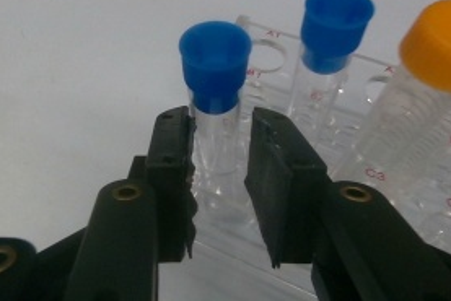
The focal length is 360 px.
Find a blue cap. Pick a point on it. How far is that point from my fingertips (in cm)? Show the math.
Where the fingertips would meet: at (213, 139), depth ≈ 11.2 cm
Blue cap: at (215, 44), depth ≈ 7.2 cm
Ahead = object depth - fingertip depth = 7.2 - 11.2 = -4.0 cm
Right of the fingertips ≈ -0.3 cm
Down from the fingertips ≈ -2.1 cm
Straight-line distance = √(ahead² + right² + down²) = √((-4.0)² + (-0.3)² + (-2.1)²) = 4.5 cm
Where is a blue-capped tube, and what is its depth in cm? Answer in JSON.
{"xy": [339, 8], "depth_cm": 8.9}
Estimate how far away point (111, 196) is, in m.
0.070
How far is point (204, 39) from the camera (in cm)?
7.2
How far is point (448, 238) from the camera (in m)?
0.166
